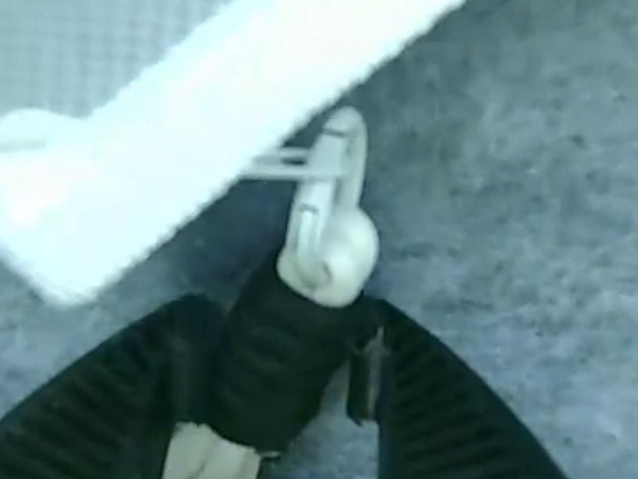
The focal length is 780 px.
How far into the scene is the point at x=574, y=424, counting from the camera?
approximately 13.3 cm

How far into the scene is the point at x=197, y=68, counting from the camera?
approximately 6.4 cm

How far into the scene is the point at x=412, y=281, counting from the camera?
approximately 11.8 cm

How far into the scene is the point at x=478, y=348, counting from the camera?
approximately 12.5 cm

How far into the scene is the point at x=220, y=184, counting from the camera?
approximately 6.8 cm

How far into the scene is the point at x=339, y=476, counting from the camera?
approximately 13.9 cm

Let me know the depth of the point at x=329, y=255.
approximately 9.8 cm

